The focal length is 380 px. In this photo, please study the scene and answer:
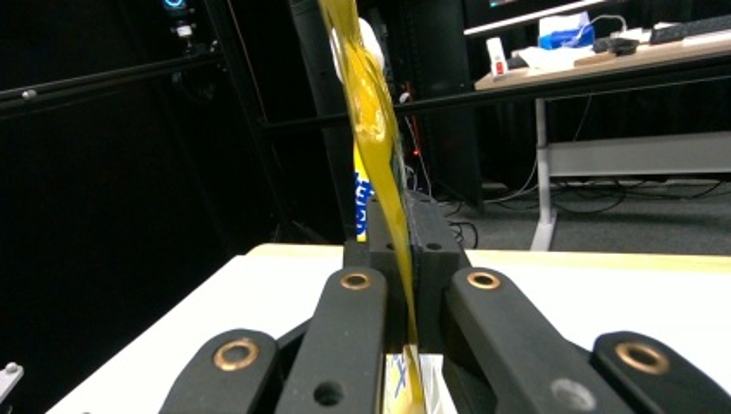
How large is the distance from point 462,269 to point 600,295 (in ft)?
1.318

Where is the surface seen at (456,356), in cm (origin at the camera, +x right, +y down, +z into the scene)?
(1.8, 3.0, 7.5)

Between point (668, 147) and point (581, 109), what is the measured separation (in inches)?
14.32

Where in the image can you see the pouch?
(371,104)

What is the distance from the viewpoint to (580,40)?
118.6 centimetres

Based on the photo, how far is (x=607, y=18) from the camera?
1316 millimetres

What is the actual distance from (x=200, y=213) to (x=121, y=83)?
0.530 meters

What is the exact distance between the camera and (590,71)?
94.3 centimetres

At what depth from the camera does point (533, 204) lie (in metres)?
1.874

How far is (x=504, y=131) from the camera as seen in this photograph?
6.211 feet

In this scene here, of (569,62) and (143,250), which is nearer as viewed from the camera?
(569,62)

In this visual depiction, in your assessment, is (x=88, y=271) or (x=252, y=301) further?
(x=88, y=271)

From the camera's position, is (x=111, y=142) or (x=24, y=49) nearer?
(x=24, y=49)

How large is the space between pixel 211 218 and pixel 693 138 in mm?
1809

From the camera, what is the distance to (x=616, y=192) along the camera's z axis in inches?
70.67

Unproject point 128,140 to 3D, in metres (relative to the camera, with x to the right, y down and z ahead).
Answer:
(-0.766, -0.214, 1.207)

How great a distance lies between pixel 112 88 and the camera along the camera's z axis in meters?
1.080

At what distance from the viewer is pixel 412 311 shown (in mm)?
82
